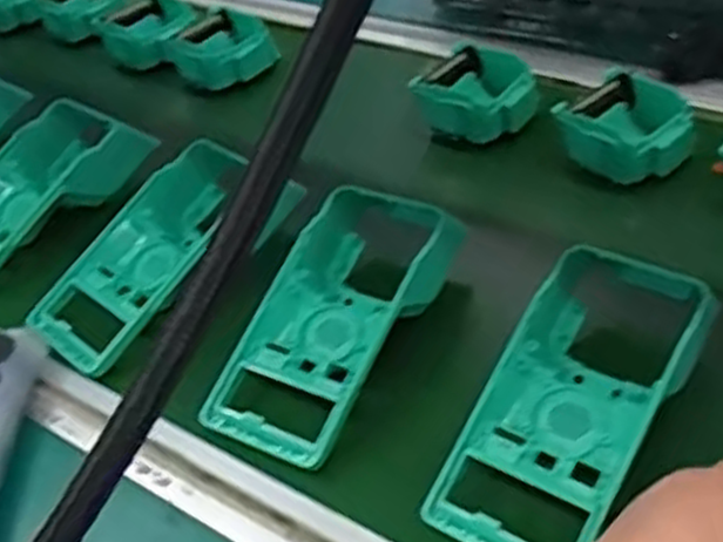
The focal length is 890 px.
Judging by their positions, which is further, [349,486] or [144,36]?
[144,36]

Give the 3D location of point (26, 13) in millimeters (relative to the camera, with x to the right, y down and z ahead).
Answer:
(-346, -267, 934)

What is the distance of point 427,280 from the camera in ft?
1.69

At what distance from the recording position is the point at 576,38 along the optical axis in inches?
29.70

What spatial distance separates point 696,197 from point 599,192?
6.5 centimetres

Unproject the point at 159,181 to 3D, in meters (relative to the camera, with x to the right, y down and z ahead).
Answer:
(-0.139, -0.062, 0.617)

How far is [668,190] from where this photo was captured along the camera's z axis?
599 mm

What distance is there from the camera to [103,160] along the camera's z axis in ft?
2.20

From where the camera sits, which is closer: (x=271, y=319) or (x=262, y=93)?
(x=271, y=319)

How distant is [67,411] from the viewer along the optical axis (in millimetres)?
539

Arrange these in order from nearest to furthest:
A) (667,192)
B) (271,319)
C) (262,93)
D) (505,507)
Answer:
(505,507)
(271,319)
(667,192)
(262,93)

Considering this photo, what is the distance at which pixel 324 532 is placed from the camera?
0.43 m

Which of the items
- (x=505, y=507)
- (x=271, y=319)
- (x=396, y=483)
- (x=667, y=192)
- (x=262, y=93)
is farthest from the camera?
(x=262, y=93)

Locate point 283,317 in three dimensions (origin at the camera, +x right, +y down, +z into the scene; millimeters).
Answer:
(-46, 28, 531)

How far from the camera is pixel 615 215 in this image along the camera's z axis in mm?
594

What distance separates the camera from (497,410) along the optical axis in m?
0.45

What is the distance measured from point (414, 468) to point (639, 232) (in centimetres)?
22.3

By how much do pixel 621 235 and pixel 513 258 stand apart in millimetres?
74

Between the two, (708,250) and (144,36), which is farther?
(144,36)

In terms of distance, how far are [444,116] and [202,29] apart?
10.60 inches

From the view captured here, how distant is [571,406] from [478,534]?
0.264ft

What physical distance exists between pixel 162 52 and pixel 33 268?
0.26m

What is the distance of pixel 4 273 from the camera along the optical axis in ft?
2.10
